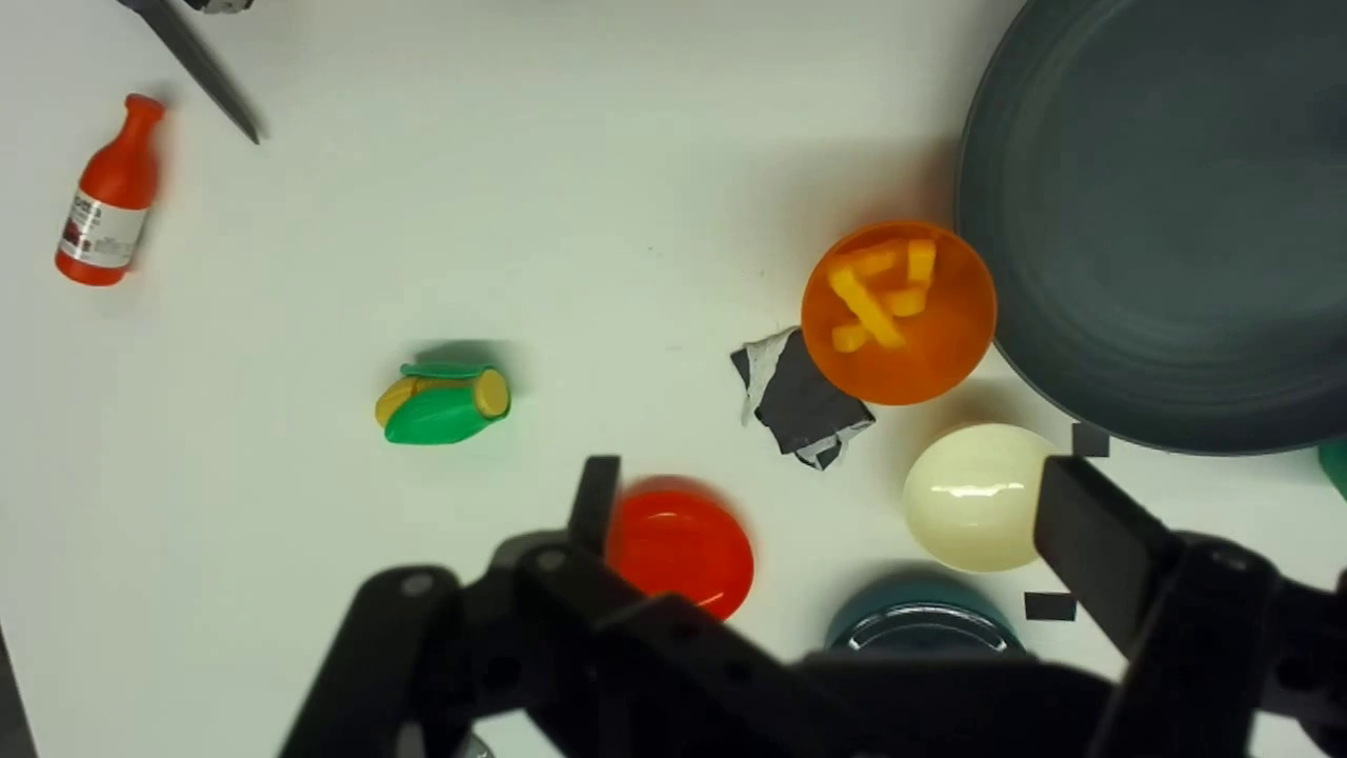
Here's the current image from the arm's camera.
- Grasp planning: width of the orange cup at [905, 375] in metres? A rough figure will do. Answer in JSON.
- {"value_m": 0.08}
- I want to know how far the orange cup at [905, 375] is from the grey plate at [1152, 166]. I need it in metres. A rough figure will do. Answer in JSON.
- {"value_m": 0.16}
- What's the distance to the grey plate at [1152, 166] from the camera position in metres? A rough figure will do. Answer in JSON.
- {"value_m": 0.35}
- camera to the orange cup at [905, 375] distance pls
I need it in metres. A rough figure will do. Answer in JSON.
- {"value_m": 0.32}
